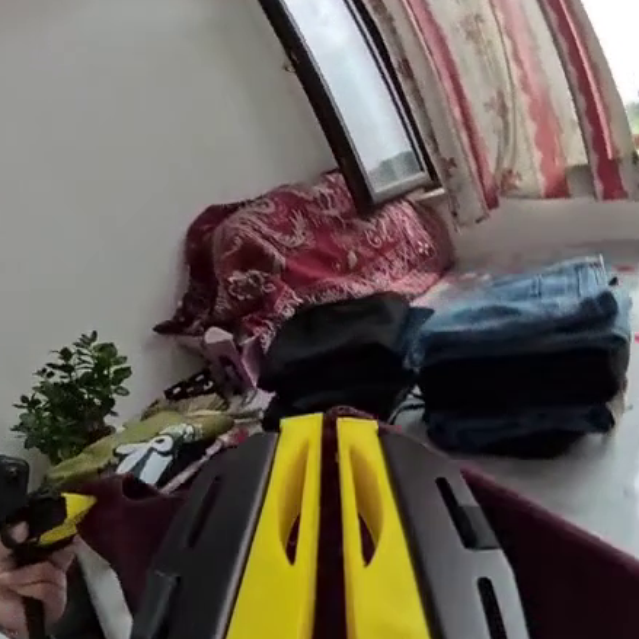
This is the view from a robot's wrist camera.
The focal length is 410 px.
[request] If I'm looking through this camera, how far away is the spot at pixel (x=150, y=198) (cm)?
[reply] 174 cm
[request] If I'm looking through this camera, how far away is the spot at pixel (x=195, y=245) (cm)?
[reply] 182 cm
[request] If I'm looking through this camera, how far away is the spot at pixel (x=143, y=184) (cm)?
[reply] 173 cm
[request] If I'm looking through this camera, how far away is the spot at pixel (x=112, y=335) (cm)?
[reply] 161 cm
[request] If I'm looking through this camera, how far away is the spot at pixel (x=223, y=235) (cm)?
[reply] 164 cm
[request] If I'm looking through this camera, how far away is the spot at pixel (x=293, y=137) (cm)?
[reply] 216 cm
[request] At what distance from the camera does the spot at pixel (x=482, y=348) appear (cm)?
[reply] 64 cm
